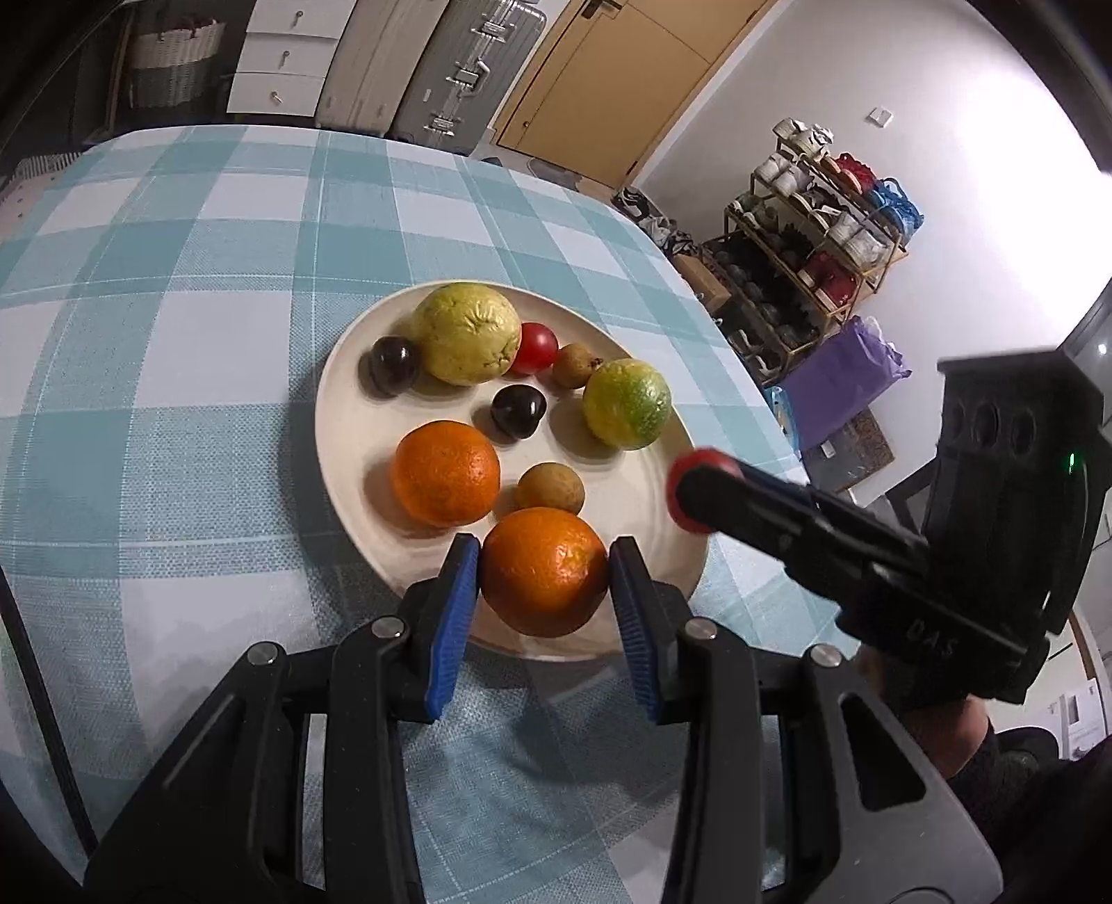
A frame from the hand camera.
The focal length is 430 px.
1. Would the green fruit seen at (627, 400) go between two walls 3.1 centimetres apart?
No
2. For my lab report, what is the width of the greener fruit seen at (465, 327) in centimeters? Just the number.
4.6
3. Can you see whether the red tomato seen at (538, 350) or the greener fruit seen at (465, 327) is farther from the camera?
red tomato
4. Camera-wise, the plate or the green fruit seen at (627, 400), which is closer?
plate
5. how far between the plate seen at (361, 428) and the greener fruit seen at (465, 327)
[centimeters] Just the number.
6.1
